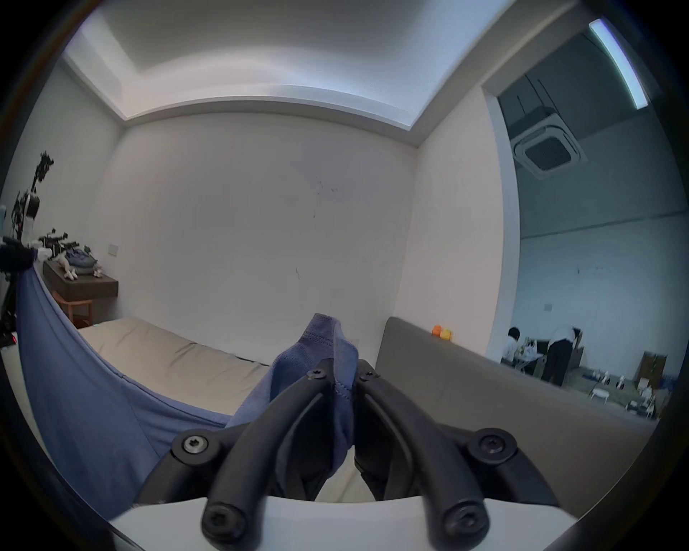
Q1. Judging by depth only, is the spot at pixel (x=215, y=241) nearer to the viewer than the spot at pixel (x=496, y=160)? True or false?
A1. False

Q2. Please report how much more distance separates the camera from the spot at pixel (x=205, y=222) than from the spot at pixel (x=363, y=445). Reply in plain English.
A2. It's 109.3 centimeters deeper.

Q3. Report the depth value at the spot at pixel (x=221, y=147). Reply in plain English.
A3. It's roughly 119.1 centimeters from the lens.

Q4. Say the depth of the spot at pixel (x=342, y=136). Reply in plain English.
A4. Roughly 134.5 centimeters from the viewpoint.

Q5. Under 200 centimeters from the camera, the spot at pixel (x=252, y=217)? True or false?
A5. True

